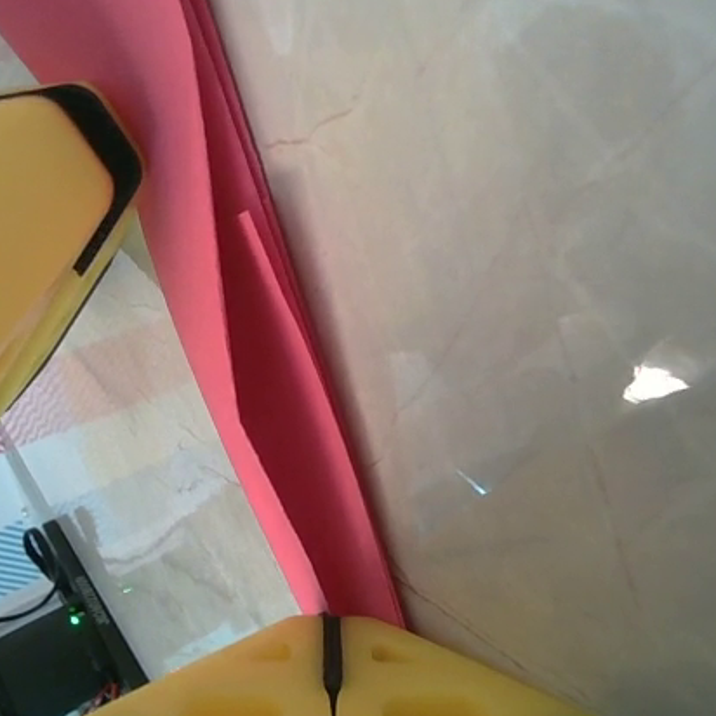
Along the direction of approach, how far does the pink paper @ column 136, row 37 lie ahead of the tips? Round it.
0.02 m ahead.
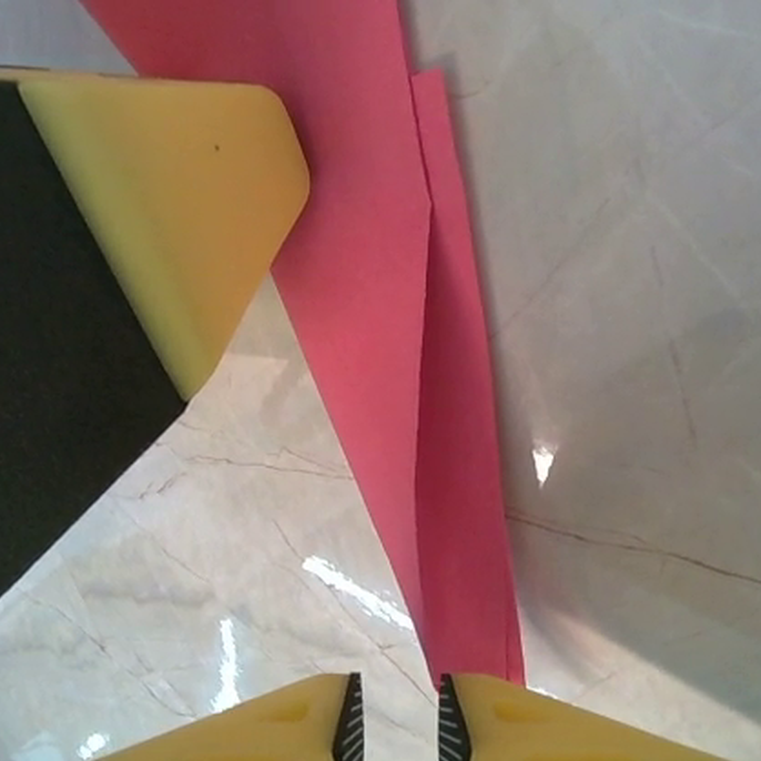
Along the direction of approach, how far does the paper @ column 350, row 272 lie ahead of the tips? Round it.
0.04 m ahead.
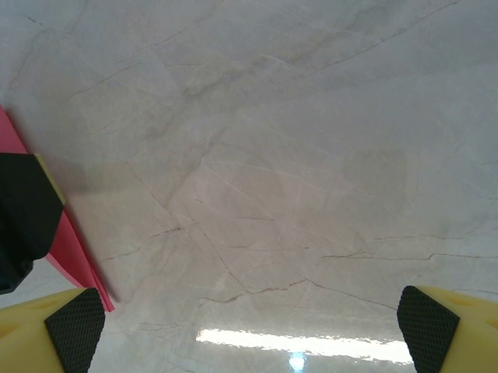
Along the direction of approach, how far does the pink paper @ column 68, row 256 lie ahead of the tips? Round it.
0.10 m ahead.
